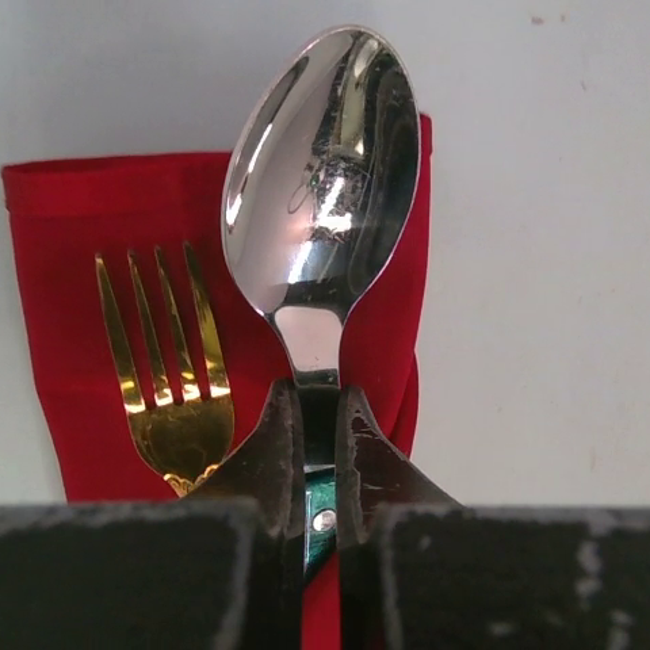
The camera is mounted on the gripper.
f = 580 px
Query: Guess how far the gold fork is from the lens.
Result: approx. 15.2 cm
